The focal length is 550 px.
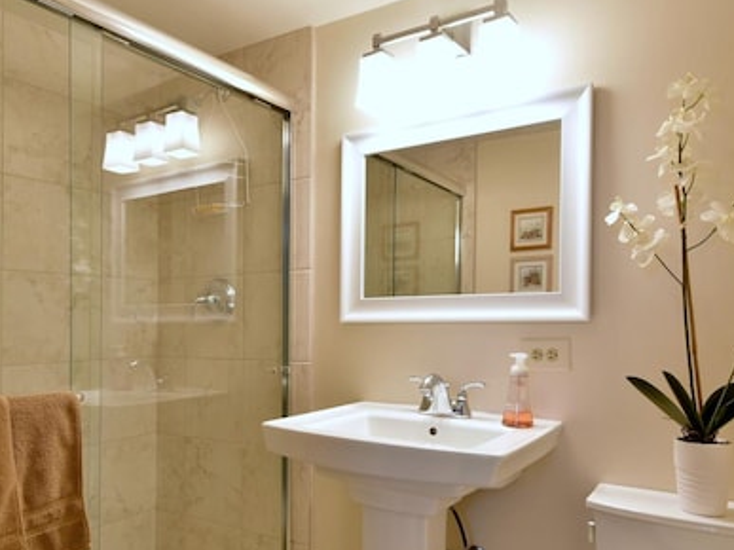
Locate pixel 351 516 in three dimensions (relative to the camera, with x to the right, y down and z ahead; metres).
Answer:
(-0.05, 0.80, 1.75)

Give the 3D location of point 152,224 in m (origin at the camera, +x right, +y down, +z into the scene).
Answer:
(-0.66, -0.15, 1.72)

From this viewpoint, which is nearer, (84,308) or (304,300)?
(84,308)

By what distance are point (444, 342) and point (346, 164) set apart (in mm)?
674

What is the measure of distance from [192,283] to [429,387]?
2.76 ft

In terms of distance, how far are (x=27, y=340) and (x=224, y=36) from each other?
126 centimetres

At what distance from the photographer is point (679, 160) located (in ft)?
3.96

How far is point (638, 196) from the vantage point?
141 cm

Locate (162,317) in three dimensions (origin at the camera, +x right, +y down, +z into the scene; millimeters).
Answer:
(-648, 140, 1743)

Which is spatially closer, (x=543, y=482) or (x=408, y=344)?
(x=543, y=482)

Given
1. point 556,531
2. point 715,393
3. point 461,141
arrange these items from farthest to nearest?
1. point 461,141
2. point 556,531
3. point 715,393

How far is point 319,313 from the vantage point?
1.91 metres

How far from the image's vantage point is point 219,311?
185cm

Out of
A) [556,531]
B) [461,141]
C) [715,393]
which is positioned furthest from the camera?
[461,141]

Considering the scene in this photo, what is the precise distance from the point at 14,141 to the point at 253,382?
3.56 ft

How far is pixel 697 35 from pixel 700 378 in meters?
0.82

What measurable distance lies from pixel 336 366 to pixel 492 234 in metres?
0.67

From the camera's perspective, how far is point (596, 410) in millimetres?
1397

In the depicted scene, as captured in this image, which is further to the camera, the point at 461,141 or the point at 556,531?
the point at 461,141

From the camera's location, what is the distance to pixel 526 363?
148 centimetres

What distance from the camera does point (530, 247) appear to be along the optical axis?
5.05ft

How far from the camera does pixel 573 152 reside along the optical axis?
58.6 inches

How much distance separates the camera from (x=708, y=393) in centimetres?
130
